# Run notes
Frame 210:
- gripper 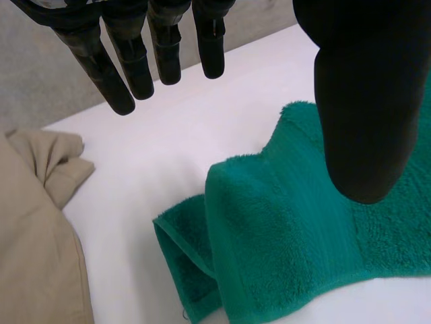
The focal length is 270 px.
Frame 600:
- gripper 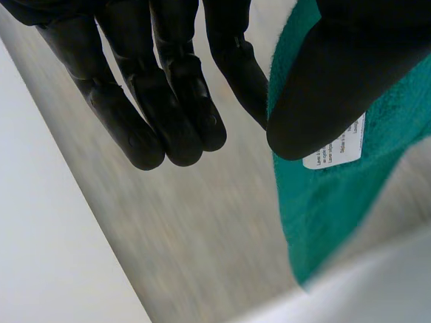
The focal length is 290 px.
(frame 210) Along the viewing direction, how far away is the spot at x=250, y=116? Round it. 40cm, roughly.
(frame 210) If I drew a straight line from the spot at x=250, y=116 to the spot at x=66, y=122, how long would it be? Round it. That's roughly 42cm.
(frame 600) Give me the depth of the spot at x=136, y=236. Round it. The depth is 53cm.
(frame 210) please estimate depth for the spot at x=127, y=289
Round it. 23cm or so.
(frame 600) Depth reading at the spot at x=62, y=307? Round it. Approximately 51cm.
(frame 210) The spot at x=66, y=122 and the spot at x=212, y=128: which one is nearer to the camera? Looks like the spot at x=212, y=128.
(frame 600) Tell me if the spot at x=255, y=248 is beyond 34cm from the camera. Yep.
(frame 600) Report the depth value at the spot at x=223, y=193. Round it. It's about 54cm away.
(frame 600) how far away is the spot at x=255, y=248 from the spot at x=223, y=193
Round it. My estimate is 12cm.
